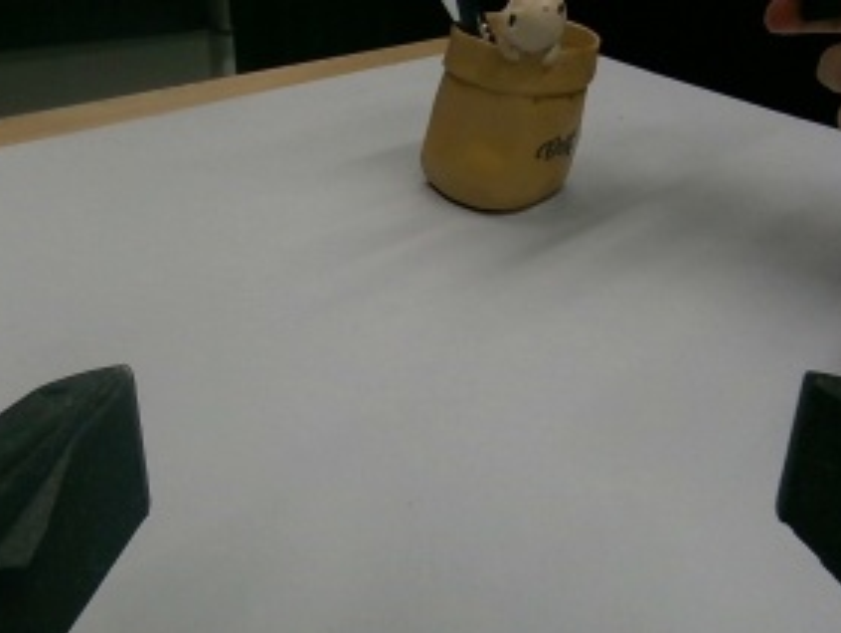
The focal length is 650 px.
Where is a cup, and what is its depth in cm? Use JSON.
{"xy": [508, 126], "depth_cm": 30.4}
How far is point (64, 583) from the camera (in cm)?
6.7
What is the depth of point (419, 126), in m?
0.424
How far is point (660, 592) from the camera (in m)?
0.175
